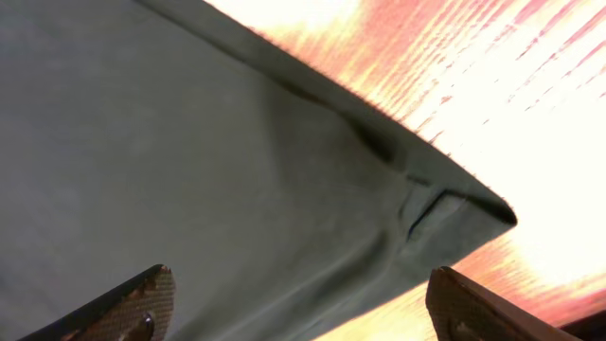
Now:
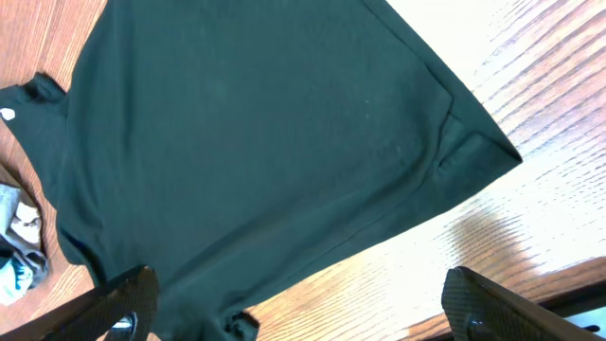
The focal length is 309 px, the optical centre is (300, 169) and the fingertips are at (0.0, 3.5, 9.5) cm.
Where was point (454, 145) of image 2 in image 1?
[421, 212]
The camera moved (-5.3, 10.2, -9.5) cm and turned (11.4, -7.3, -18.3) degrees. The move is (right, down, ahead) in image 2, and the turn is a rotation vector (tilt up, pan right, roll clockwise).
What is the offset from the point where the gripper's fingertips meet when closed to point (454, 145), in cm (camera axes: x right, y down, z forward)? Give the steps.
In image 1: (421, 212)
Lens distortion: small
Without the rotation = (421, 212) rotated by (-11.4, 7.3, 18.3) degrees = (445, 329)
Disparity in y = 329 - 145 = 184 px
Pixels from centre = 329 - 169 = 160 px
Depth = (focal length * move down - pixels from centre * move ahead) / disparity = (309 * 10.2 - 160 * (-9.5)) / 184 = (3151.8 - (-1520)) / 184 = 4671.8 / 184 = 25.4 cm
Right of the camera = (x - centre x) * depth / focal length = (454 - 300) * 25.4 / 309 = 12.7 cm
Down from the camera = (y - centre y) * depth / focal length = (145 - 169) * 25.4 / 309 = -2.0 cm
Offset = (right, down, depth) - fingertips = (12.7, -2.0, 25.4) - (0.0, 3.5, 9.5) = (12.7, -5.5, 15.9) cm
Would closing now pinch that exact spot? no
